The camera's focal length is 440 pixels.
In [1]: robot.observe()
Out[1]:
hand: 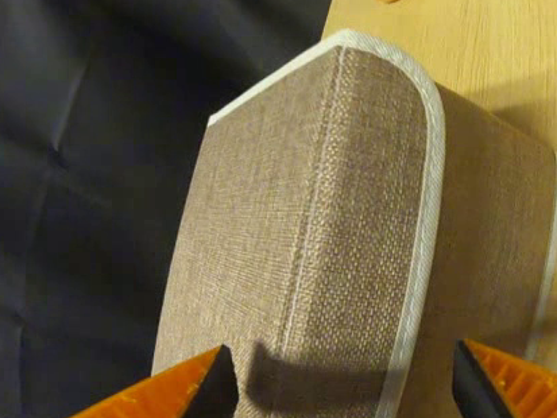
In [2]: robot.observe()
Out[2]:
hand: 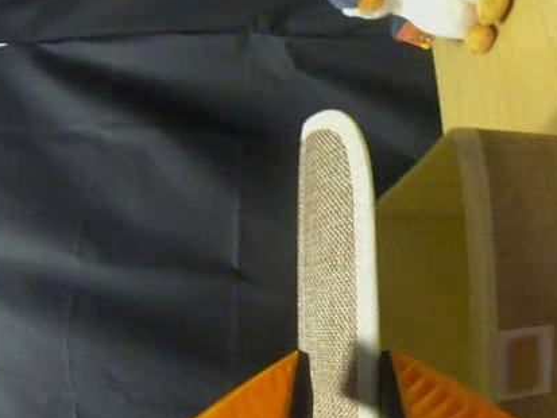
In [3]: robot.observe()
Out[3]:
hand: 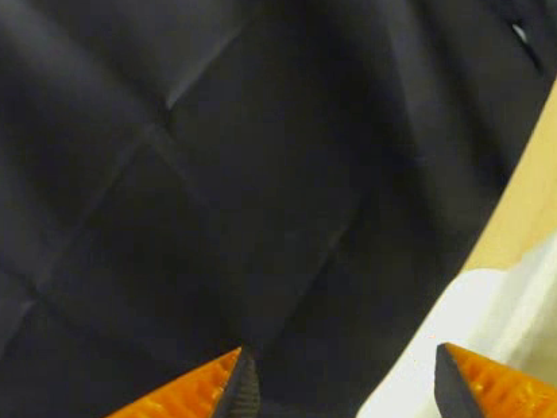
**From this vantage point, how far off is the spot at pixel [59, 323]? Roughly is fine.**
Measured from the camera, the spot at pixel [59, 323] is 0.62m away.

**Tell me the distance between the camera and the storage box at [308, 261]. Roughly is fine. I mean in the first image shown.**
The depth of the storage box at [308, 261] is 0.15m.

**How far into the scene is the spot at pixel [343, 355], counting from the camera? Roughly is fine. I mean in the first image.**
The distance between the lens and the spot at pixel [343, 355] is 0.15m.

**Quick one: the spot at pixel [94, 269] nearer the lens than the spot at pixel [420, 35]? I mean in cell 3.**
Yes

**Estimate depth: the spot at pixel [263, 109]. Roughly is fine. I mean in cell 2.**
As far as I can tell, the spot at pixel [263, 109] is 0.99m from the camera.

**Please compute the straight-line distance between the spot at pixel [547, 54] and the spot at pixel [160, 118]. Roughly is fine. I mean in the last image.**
The spot at pixel [547, 54] and the spot at pixel [160, 118] are 0.77m apart.

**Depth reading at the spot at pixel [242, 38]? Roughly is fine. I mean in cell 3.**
Measured from the camera, the spot at pixel [242, 38] is 0.66m away.

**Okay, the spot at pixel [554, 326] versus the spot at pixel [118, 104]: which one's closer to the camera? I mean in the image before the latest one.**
Measured from the camera, the closer of the spot at pixel [554, 326] and the spot at pixel [118, 104] is the spot at pixel [554, 326].

